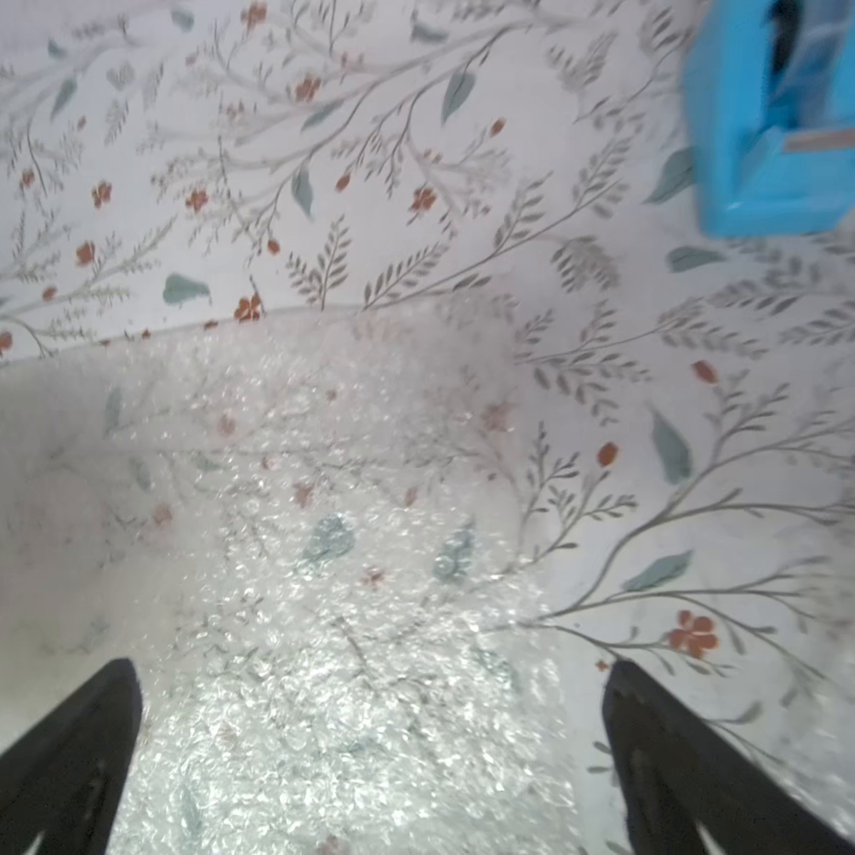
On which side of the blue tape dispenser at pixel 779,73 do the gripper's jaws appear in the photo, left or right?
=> left
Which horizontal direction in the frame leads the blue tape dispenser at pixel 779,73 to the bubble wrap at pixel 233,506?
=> left
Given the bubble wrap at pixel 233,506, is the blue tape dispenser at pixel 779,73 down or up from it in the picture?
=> up
